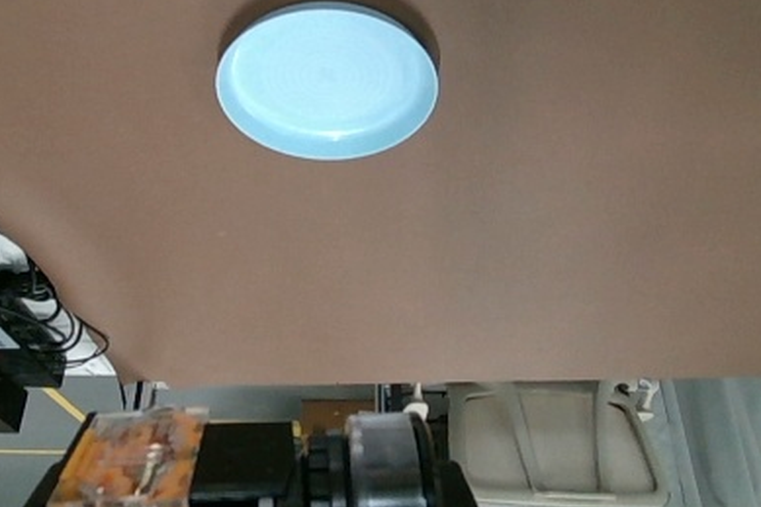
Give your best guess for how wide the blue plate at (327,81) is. 18.6 cm
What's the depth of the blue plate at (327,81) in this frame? 64.9 cm
